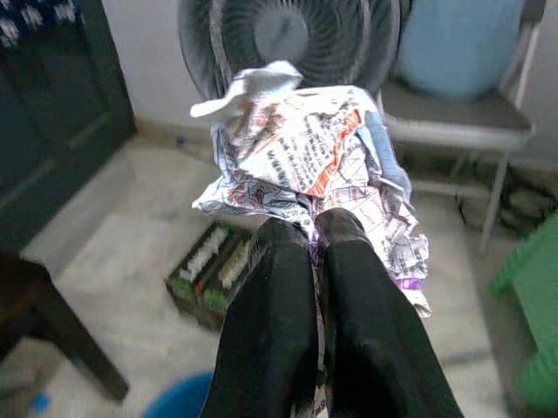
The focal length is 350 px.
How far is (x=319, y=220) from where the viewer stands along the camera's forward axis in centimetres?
9.5

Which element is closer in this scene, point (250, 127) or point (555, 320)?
point (250, 127)

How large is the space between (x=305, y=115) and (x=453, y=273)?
98.7 centimetres

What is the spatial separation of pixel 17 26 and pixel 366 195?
3.227 feet

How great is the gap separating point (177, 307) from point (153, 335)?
0.280 feet

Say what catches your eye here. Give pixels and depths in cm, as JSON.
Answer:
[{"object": "crumpled printed paper", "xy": [305, 147], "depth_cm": 10.4}]

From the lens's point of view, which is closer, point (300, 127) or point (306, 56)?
point (300, 127)

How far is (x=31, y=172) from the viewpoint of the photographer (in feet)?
3.227

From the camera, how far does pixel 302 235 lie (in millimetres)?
87

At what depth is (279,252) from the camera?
2.83 inches

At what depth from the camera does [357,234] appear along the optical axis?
8.4 cm

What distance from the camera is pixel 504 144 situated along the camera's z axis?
82.7cm

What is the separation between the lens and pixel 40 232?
1040mm

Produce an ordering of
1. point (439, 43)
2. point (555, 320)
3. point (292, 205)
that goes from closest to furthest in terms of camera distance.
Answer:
point (292, 205), point (555, 320), point (439, 43)

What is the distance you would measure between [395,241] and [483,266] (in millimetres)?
1005

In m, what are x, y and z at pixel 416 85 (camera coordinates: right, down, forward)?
(0.374, -0.329, 0.952)

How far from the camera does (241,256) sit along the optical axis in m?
0.816

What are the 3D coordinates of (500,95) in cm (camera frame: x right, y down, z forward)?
(59.7, -29.9, 93.9)
